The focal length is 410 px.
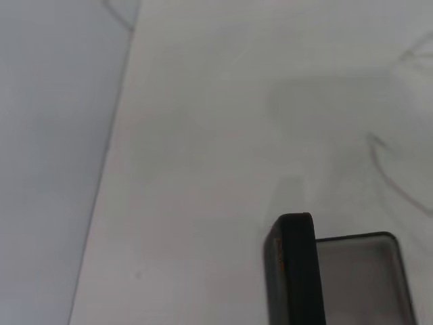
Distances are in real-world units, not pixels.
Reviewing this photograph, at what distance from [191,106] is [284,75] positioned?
0.318ft

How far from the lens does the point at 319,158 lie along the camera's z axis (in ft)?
1.084

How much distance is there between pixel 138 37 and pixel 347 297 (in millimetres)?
360

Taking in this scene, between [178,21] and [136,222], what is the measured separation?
0.229 meters

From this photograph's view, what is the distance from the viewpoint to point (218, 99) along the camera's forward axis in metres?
0.400

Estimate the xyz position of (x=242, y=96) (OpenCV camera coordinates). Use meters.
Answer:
(0.029, -0.064, 0.387)

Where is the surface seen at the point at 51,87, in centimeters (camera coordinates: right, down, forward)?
(-14.8, -7.1, 38.3)

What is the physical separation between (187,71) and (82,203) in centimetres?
17.2

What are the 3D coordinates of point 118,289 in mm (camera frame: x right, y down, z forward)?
(-85, 114, 379)

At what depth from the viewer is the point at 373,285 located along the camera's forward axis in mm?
281

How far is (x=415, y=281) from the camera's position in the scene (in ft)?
0.888

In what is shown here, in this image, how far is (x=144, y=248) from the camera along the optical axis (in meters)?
0.381

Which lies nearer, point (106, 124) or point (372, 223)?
point (372, 223)

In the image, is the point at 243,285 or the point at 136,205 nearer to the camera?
the point at 243,285

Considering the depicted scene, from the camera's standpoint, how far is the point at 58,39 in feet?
1.290

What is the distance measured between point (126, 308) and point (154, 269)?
0.139 feet

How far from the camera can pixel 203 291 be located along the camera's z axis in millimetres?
339

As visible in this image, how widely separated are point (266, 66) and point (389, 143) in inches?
5.30

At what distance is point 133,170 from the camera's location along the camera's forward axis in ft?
1.377

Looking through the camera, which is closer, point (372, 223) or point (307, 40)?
point (372, 223)

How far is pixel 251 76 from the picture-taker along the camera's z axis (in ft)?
1.281
